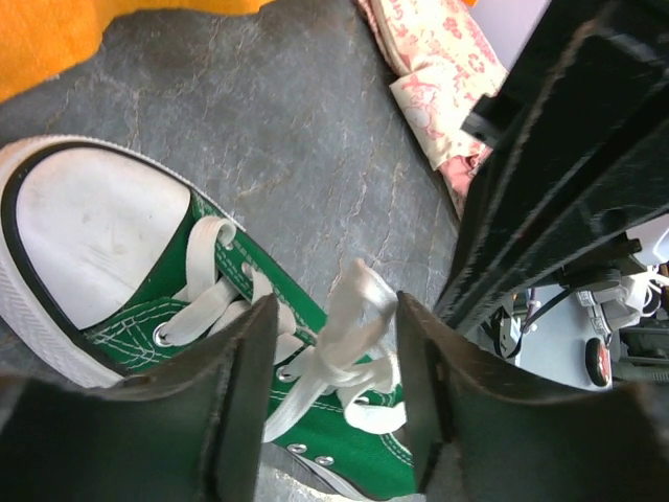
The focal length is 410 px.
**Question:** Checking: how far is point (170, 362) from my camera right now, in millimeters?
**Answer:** Around 87 millimeters.

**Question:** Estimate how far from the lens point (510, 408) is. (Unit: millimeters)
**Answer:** Around 49 millimeters.

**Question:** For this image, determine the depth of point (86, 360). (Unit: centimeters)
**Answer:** Around 13.8 centimeters.

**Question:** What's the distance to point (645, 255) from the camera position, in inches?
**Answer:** Around 14.6 inches.

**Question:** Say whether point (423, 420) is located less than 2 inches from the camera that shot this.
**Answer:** No.

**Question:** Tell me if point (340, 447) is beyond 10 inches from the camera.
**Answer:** No.

